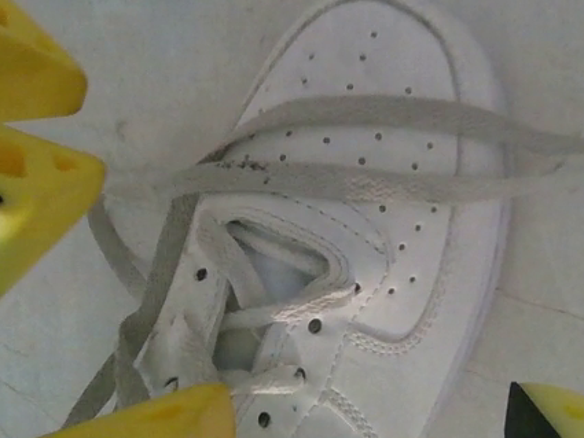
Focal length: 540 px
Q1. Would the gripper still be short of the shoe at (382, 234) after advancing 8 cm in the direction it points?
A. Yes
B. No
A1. B

